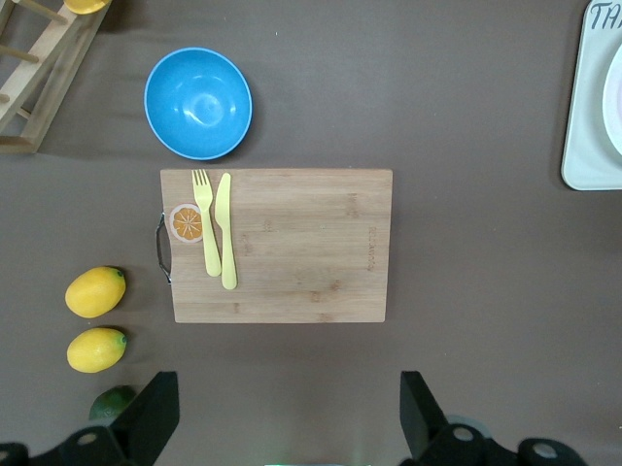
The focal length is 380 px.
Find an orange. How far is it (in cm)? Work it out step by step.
Location: (185, 218)
Endpoints: (185, 204), (185, 242)
Apparent size = 242 - 204 = 38 px
Real size ≈ 5.6 cm
Distance from the camera = focal length * real size / apparent size = 380 * 5.6 / 38 = 56.0 cm
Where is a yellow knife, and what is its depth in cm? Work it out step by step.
Location: (224, 194)
Endpoints: (221, 177), (228, 288)
Apparent size = sqrt((228 - 221)^2 + (288 - 177)^2) = 111 px
Real size ≈ 16.7 cm
Distance from the camera = focal length * real size / apparent size = 380 * 16.7 / 111 = 57.2 cm
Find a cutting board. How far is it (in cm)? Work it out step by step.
Location: (312, 228)
Endpoints: (170, 246), (388, 246)
Apparent size = 388 - 170 = 218 px
Real size ≈ 32.4 cm
Distance from the camera = focal length * real size / apparent size = 380 * 32.4 / 218 = 56.5 cm
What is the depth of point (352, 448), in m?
0.666
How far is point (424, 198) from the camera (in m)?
0.560
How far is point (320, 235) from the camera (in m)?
0.558
